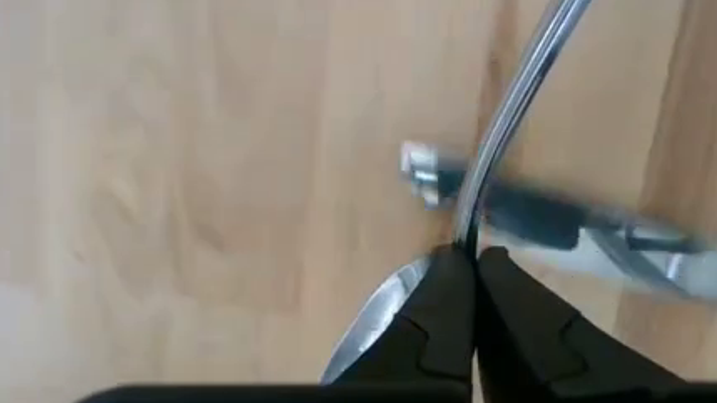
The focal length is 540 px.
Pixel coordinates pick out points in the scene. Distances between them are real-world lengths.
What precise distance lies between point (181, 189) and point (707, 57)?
0.156m

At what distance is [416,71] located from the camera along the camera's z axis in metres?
0.150

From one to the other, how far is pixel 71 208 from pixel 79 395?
0.227ft

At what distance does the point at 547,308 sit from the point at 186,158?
0.428 feet

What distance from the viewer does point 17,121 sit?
0.186 meters

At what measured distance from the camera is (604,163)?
0.142 metres

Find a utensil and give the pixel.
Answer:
[547, 35]

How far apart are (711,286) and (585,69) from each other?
7.0 cm

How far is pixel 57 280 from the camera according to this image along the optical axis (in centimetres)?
19.7

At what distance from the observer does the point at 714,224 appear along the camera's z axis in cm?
13.8

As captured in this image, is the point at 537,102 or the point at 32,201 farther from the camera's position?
the point at 32,201

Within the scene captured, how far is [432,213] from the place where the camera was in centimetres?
15.8

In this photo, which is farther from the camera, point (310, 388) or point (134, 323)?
point (134, 323)

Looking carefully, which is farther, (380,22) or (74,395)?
(74,395)

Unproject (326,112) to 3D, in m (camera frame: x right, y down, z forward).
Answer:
(-0.009, -0.026, 0.159)

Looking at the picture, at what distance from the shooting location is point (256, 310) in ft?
0.589

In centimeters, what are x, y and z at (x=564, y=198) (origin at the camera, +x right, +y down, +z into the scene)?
(5.8, -0.1, 14.7)

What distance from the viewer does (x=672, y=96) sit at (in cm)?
13.4
